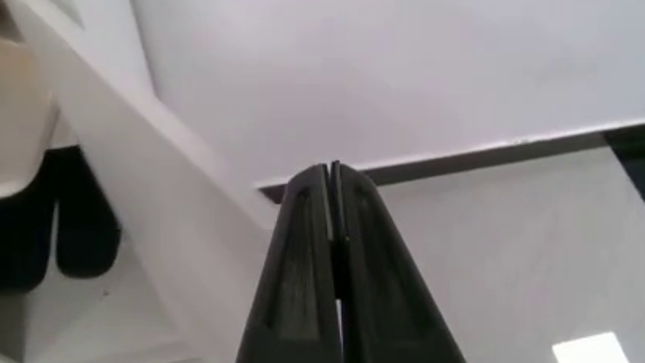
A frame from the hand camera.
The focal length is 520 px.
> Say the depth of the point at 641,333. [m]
~1.065 m.
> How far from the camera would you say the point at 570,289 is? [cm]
~110.5 cm.
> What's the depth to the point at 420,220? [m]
~1.167 m.
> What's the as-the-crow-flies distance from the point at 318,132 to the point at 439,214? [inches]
~18.2 in.
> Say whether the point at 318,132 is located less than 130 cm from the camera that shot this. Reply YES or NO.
YES.
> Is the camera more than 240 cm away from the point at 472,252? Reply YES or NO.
NO.
